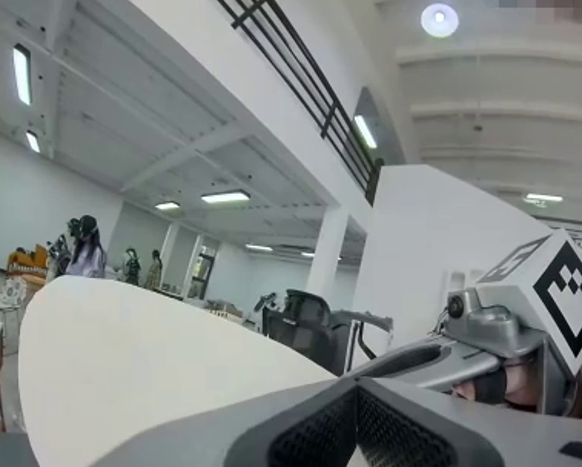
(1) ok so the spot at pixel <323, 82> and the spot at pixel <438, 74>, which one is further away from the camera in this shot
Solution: the spot at pixel <438, 74>
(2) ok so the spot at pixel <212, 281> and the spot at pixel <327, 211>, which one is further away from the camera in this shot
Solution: the spot at pixel <212, 281>
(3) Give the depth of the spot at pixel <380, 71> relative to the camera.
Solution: about 12.2ft
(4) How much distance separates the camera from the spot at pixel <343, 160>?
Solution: about 10.9ft
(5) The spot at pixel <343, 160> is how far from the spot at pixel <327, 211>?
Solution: about 2.8ft
